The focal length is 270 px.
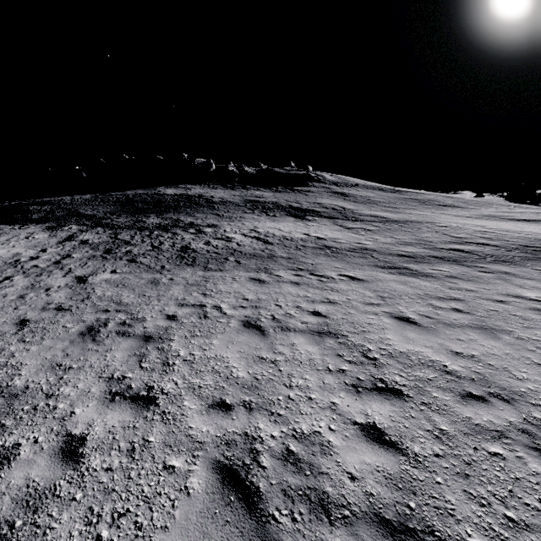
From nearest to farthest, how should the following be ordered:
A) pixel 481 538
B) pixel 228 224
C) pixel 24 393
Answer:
pixel 481 538, pixel 24 393, pixel 228 224

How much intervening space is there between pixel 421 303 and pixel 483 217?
36122mm

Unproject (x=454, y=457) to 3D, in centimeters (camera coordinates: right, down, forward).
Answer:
(232, 236, 341)

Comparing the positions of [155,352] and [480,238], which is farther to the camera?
[480,238]

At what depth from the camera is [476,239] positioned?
65.2 feet

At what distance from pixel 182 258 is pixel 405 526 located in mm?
13750

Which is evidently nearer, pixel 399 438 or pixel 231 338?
pixel 399 438

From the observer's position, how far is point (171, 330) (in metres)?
6.86

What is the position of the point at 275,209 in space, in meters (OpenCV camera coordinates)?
(0.70, -7.81, 34.47)

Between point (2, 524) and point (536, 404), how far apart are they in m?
7.14

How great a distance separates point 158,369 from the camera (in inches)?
208

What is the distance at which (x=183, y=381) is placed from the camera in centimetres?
493

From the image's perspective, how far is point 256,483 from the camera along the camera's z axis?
3.14 metres

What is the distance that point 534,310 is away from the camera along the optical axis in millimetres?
7801

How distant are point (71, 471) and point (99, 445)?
382 millimetres

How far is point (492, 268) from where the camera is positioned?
12539mm

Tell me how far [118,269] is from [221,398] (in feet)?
35.6

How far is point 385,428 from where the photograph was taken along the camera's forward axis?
385 centimetres

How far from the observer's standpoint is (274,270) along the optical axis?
41.3 ft

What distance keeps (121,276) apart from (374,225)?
22694 mm

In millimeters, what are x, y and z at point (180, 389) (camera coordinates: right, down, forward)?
(-1574, 2077, 4730)

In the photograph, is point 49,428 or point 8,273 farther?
point 8,273

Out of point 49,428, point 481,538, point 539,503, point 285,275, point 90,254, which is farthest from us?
point 90,254
